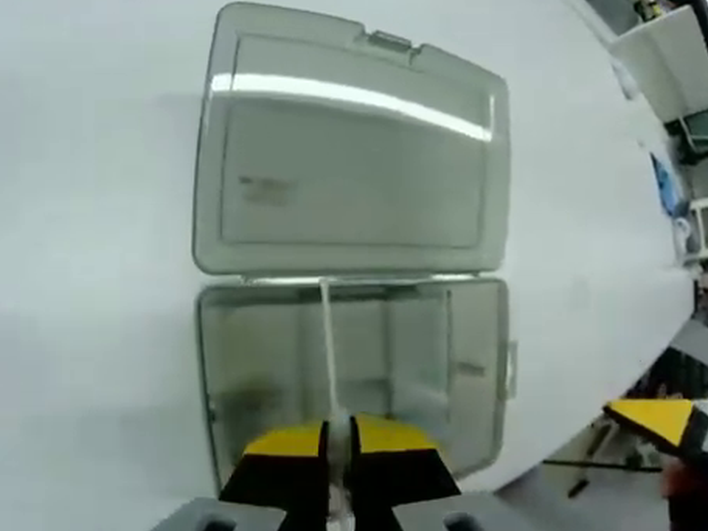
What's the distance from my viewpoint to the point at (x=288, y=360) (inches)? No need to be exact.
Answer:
7 inches.
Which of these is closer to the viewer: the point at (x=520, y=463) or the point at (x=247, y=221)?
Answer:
The point at (x=247, y=221).
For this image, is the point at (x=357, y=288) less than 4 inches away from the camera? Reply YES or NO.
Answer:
NO.
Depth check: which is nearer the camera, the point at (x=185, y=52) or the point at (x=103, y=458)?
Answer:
The point at (x=103, y=458).
